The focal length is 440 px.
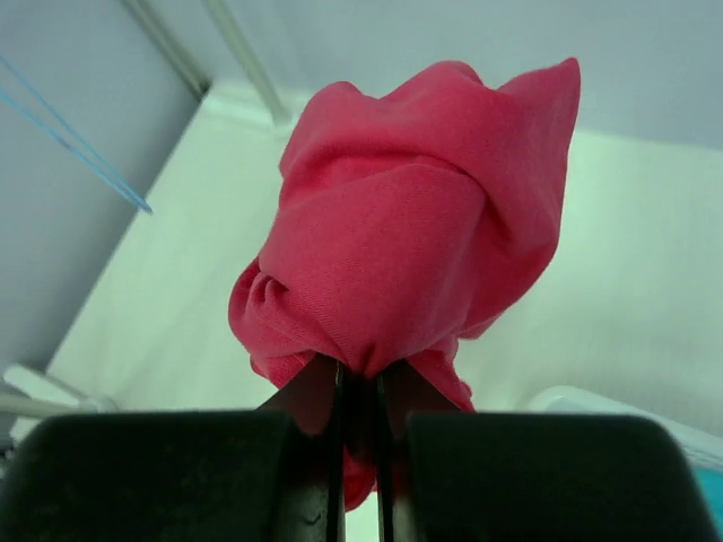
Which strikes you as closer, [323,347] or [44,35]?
[323,347]

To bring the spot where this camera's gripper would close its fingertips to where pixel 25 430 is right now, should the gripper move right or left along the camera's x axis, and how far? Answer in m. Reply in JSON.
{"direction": "left", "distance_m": 0.025}

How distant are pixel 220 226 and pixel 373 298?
27.04 inches

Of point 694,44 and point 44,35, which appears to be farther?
point 44,35

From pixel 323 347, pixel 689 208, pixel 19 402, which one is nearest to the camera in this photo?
pixel 323 347

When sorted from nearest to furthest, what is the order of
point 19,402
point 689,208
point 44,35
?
point 19,402, point 689,208, point 44,35

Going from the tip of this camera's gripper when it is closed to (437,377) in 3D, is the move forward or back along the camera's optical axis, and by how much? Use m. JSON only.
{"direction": "back", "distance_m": 0.039}

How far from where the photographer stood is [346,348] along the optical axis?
97mm

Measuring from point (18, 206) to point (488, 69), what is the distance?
0.697 meters

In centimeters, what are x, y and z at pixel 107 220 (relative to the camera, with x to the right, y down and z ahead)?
(-45.5, -9.7, 77.3)

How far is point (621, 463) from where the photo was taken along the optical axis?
0.105 feet

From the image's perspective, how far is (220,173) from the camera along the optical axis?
77.7 centimetres

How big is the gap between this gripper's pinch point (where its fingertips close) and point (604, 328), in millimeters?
489

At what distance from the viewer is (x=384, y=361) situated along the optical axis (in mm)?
100

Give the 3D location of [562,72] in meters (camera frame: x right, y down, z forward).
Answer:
(0.054, -0.056, 0.121)

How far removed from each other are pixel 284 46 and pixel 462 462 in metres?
0.778

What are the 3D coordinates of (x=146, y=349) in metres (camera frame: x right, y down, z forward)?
(-0.337, 0.113, 0.674)

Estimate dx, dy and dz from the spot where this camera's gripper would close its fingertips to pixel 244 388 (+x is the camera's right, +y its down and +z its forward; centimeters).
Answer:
(-16.7, 13.8, 46.5)

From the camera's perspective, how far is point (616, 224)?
0.583 metres

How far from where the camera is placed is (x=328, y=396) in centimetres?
8.7

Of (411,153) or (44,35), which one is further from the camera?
(44,35)

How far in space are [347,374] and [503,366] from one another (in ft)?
1.585

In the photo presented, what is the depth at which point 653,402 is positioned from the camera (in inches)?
19.50

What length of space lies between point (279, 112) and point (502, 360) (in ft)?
1.694

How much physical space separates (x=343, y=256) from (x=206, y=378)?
23.57 inches

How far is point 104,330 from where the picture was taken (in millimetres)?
705

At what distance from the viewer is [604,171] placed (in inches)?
24.21
